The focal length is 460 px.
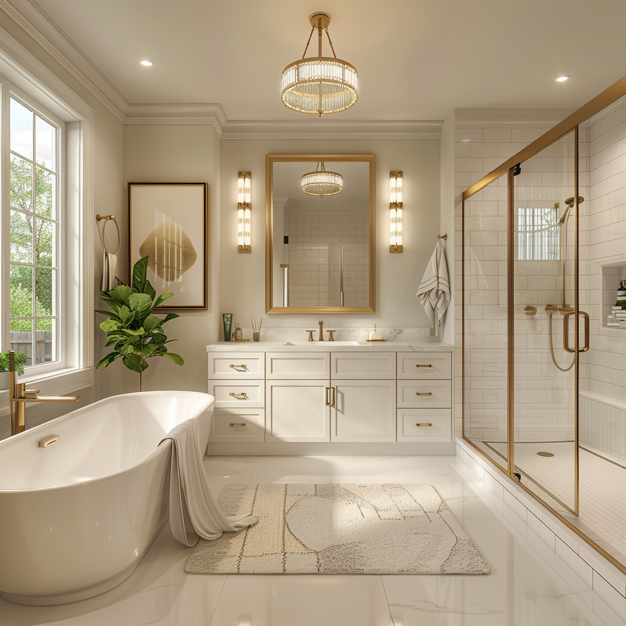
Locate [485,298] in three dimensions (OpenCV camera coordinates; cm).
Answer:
(117, -10, 315)

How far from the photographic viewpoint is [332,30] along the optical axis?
8.89 feet

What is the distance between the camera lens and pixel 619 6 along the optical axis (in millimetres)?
2482

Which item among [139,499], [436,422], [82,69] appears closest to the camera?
[139,499]

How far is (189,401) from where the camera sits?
307 centimetres

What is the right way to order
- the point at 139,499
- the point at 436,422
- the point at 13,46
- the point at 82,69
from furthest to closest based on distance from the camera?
the point at 436,422, the point at 82,69, the point at 13,46, the point at 139,499

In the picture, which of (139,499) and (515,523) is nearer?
(139,499)

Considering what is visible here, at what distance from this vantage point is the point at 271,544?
228 centimetres

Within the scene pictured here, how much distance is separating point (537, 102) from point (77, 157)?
3.40m

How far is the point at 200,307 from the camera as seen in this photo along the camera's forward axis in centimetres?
379

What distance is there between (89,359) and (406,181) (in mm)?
2927

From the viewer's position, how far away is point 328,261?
13.3 feet

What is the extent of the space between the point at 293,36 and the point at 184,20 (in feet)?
2.06

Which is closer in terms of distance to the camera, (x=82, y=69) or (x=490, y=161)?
(x=82, y=69)

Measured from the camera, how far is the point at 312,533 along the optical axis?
2.39 metres

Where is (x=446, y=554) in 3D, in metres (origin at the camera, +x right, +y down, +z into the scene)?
(0.62, 1.12, 2.16)

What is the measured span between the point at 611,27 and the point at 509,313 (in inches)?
68.3

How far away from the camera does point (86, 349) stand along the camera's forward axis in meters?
3.21

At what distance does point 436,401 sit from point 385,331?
30.4 inches

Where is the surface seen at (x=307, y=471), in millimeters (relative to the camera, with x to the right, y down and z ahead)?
(-42, 1139, 3334)

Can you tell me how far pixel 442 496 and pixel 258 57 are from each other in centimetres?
303

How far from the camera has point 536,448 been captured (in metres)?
2.51

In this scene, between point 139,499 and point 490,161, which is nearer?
point 139,499
